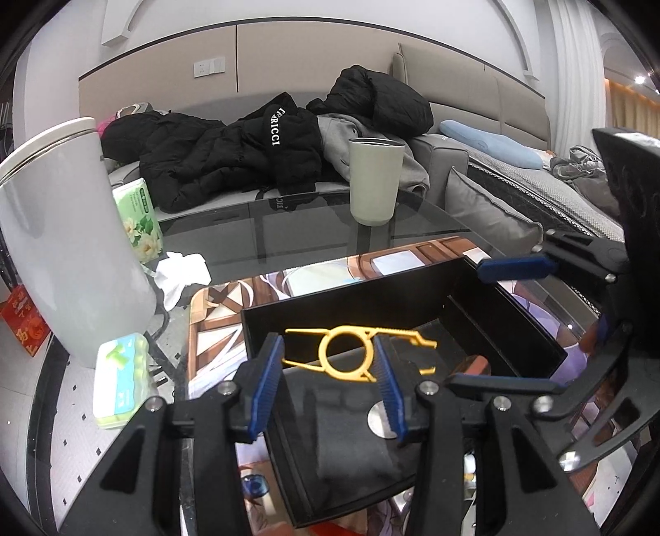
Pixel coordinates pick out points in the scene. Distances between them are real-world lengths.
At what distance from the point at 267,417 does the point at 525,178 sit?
42.97 inches

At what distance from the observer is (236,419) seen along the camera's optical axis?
0.217 ft

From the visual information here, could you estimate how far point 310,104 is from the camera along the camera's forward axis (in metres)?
0.97

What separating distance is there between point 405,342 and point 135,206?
1.192ft

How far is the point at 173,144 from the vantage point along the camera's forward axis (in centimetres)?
70.2

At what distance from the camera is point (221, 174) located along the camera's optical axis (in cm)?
66.9

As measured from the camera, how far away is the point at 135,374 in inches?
5.29

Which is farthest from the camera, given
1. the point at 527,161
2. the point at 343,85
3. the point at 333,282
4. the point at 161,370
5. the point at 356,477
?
the point at 527,161

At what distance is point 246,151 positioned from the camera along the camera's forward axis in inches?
27.64

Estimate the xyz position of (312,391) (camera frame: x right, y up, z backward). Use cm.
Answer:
(-1.1, -8.6, -17.1)

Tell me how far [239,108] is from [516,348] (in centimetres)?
144.5

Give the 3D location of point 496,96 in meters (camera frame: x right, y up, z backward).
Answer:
(1.241, 1.311, -1.207)

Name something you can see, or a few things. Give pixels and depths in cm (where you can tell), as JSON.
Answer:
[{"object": "grey-green cup", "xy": [375, 181], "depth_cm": 34.2}, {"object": "round metal disc", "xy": [378, 419], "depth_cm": 15.1}, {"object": "crumpled tissue", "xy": [182, 271], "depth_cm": 27.0}, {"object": "open black box", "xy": [371, 288], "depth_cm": 16.5}, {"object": "white bin", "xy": [62, 238]}]

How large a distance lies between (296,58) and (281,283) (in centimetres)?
137.5

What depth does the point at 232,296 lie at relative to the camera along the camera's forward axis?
0.843 feet

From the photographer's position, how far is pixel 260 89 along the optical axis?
3.435ft

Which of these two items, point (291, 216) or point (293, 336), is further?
point (291, 216)

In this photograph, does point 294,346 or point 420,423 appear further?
point 294,346
